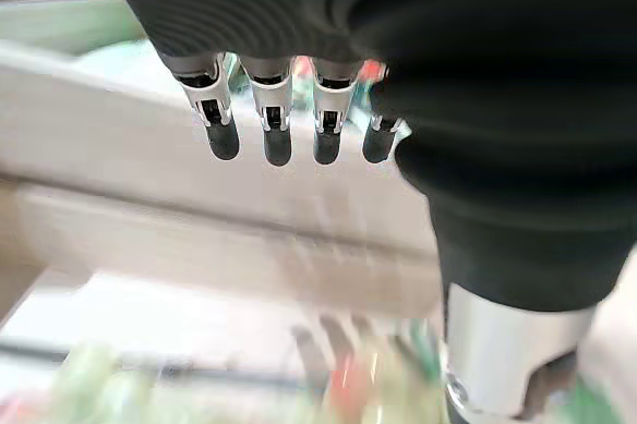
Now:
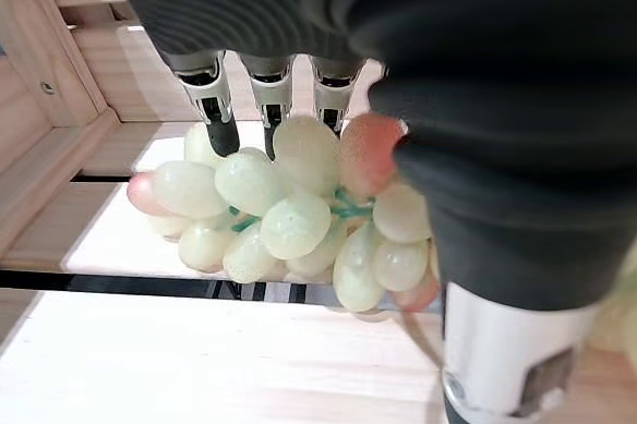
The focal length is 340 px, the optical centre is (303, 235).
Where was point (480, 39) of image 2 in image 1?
on the gripper
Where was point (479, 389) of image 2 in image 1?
on the gripper
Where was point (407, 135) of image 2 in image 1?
on the gripper
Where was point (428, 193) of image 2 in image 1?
on the gripper
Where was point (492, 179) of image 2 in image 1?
on the gripper
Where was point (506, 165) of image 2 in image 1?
on the gripper
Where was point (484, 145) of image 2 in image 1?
on the gripper
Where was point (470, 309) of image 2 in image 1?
on the gripper
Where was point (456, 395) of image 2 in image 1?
on the gripper
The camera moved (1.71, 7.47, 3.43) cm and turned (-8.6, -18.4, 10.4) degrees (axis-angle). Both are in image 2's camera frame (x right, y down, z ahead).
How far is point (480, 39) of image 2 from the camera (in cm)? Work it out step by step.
Match in image 1: it moves with the camera, so can't triangulate
Depth ≈ 4.7 cm
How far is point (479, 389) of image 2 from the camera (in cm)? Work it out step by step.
Match in image 1: it moves with the camera, so can't triangulate
Depth ≈ 7.8 cm
